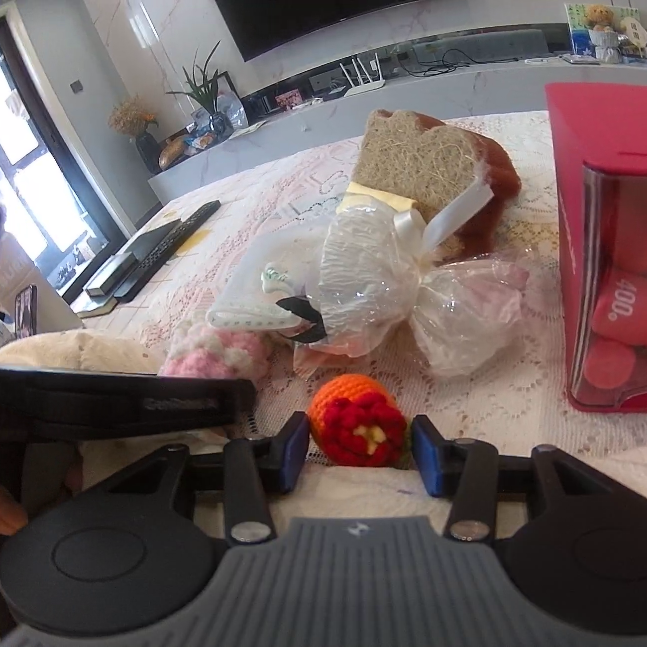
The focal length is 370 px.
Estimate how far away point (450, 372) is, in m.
0.174
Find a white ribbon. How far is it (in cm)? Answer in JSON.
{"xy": [459, 217], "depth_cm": 13.9}
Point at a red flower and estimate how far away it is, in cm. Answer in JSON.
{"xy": [355, 421], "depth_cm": 11.9}
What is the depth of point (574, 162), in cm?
9.8
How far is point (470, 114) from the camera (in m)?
1.358
